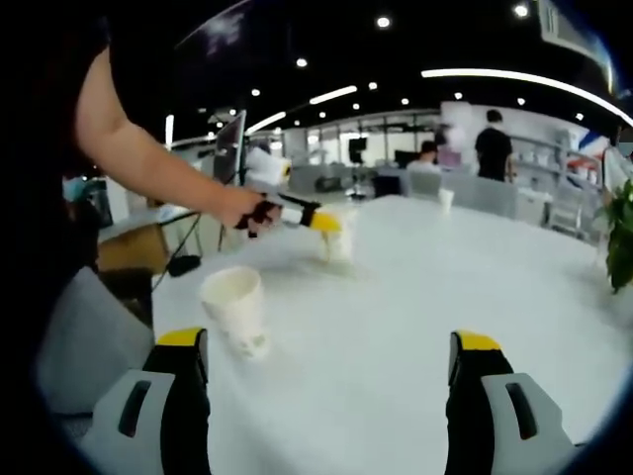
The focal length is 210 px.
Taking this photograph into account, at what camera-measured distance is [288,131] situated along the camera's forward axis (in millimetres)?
5402

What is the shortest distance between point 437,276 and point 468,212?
651 mm

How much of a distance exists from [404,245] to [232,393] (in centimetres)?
48.6

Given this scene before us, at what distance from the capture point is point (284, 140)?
545.0 centimetres

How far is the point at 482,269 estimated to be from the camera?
0.36 metres

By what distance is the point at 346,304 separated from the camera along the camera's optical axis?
324 millimetres

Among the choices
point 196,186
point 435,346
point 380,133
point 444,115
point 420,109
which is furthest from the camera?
point 380,133

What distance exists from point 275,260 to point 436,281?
1.171 ft

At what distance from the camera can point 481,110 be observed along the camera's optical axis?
2912mm

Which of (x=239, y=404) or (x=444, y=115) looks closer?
(x=239, y=404)

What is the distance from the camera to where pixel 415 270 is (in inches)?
15.70

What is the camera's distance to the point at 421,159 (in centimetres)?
191.2

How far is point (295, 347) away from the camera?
0.800 ft

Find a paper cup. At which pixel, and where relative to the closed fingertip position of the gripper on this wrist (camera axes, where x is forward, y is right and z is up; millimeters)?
(235, 310), offset (45, -95, -9)

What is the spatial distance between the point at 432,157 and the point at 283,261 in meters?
2.06

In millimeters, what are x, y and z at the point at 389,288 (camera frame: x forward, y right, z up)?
(353, 111, -85)

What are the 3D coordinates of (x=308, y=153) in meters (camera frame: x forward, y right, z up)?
(5.635, -0.525, 2.481)

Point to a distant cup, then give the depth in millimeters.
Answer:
[446,199], 794 millimeters

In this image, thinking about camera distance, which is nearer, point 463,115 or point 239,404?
point 239,404
